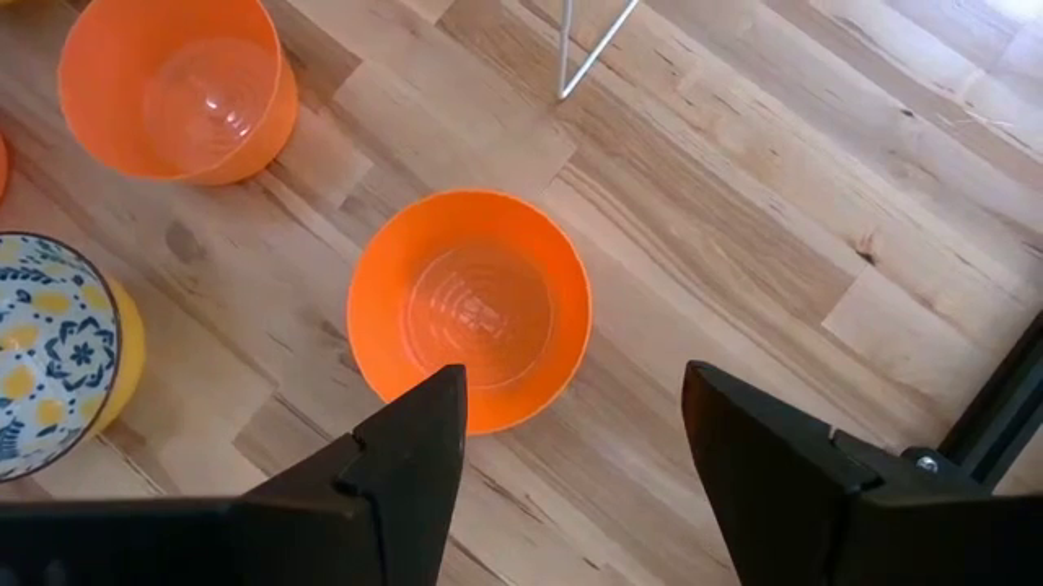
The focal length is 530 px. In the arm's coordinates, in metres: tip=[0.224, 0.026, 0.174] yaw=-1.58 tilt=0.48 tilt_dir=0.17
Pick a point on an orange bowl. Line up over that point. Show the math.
Orange bowl: at (470, 310)
Spot straight below the gripper: (582, 367)
Error right in the picture: about -0.063 m
Error up in the picture: about 0.030 m
Picture right, in the arm's axes = (cos(yaw), sin(yaw)) = (cos(-1.58), sin(-1.58)) = (-0.009, -1.000)
Picture up, in the arm's axes = (-sin(yaw), cos(yaw)) = (1.000, -0.009)
Move = error right * picture right + error up * picture up = -0.063 * (-0.009, -1.000) + 0.030 * (1.000, -0.009) = (0.031, 0.063) m
Goal = tip + move = (0.224, 0.026) + (0.031, 0.063) = (0.255, 0.089) m
Length of the move = sqrt(0.031^2 + 0.063^2) = 0.070 m
Already lined up (within 0.02 m)? 0.070 >= 0.02, so no
